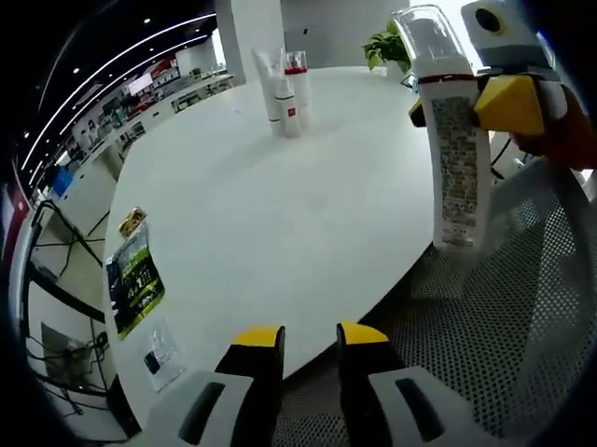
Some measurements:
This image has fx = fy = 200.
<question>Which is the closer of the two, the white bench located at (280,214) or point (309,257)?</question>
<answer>I'd say point (309,257).</answer>
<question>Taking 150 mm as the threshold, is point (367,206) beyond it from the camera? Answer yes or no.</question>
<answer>Yes</answer>
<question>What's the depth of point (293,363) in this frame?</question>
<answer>Point (293,363) sits about 13.2 cm away.</answer>
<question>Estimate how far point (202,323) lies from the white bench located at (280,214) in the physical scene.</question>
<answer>~14.3 cm</answer>
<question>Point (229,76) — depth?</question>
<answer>Close to 163.1 cm.</answer>
